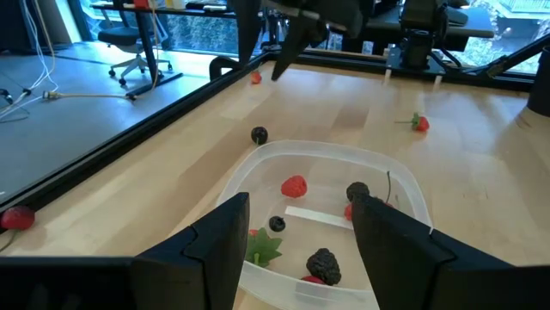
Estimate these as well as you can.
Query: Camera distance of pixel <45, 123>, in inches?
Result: 78.7 inches from the camera.
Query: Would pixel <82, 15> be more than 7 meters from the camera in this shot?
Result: no
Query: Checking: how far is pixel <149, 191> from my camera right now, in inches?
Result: Around 12.1 inches.
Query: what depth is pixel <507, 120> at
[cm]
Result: Looks like 47.0 centimeters.
